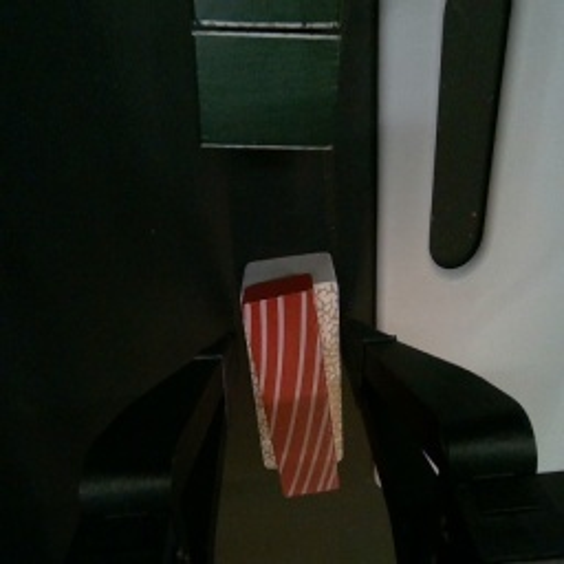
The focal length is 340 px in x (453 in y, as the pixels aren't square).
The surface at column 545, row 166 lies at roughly 12.3 centimeters from the camera.
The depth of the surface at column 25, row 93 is 12.1 centimeters.
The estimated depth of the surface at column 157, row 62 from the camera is 11.6 centimeters.
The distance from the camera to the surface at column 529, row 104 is 11.6 centimeters.
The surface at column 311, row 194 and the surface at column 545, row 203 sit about 8.8 centimeters from each other.
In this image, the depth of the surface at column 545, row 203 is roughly 12.8 centimeters.
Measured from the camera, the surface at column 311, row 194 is 13.0 centimeters away.
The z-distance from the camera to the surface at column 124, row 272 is 14.5 centimeters.
